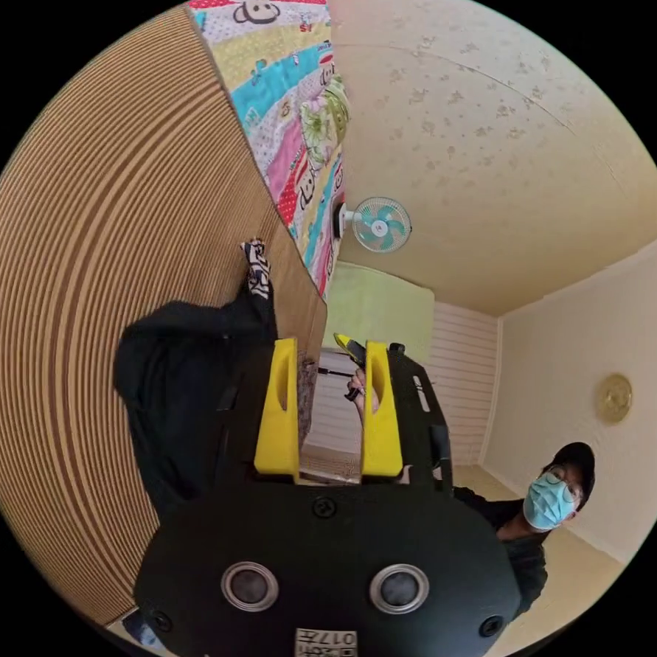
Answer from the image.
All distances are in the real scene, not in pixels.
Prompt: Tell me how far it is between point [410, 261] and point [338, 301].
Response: 88.1 centimeters

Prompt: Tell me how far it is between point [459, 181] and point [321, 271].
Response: 106.0 centimeters

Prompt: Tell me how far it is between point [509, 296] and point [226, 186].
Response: 305.9 centimeters

